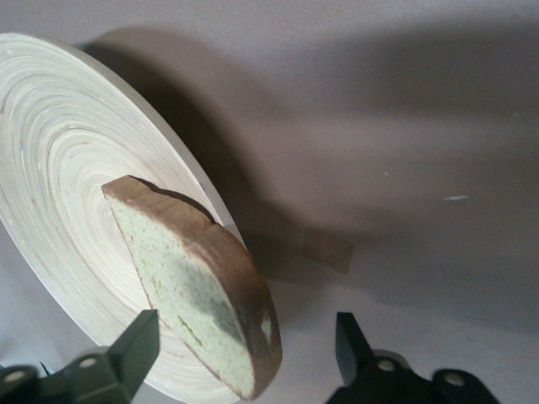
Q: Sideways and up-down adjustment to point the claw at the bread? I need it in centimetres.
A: Left: 1.9 cm and up: 1.8 cm.
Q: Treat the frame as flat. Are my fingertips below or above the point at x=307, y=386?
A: Above.
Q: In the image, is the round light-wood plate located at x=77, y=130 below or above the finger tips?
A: Above.
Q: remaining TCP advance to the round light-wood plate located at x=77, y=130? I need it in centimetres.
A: 7.0 cm.
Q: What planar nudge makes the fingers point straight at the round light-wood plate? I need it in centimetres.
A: Left: 12.1 cm and up: 10.3 cm.
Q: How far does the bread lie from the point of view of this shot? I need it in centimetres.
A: 15.6 cm.
